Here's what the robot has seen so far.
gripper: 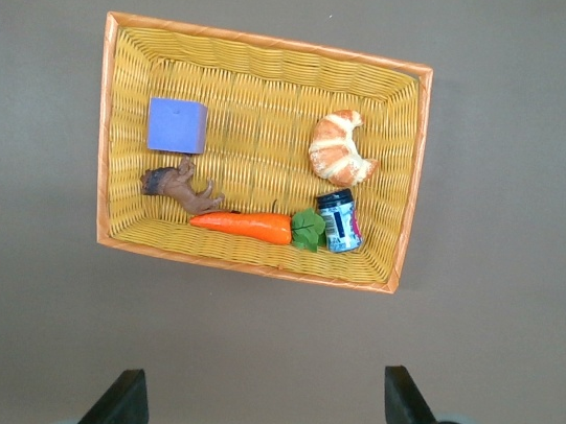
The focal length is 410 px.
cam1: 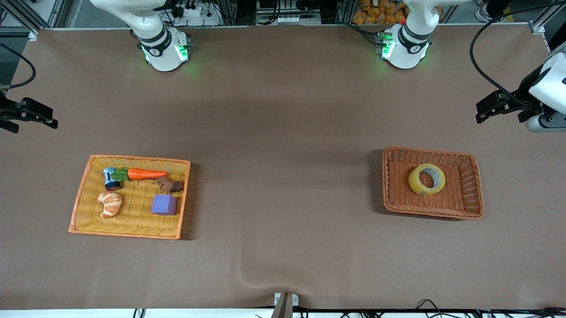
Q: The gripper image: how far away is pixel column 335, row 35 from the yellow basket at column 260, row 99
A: 5.2 inches
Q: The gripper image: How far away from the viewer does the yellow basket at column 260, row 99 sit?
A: 21.9 inches
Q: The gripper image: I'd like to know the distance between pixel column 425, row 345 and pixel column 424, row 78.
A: 14.9 inches
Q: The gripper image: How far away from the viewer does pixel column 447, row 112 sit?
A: 21.9 inches
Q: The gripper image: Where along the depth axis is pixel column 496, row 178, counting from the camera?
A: 22.2 inches
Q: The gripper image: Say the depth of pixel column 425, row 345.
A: 23.3 inches
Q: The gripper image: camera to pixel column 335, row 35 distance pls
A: 21.7 inches
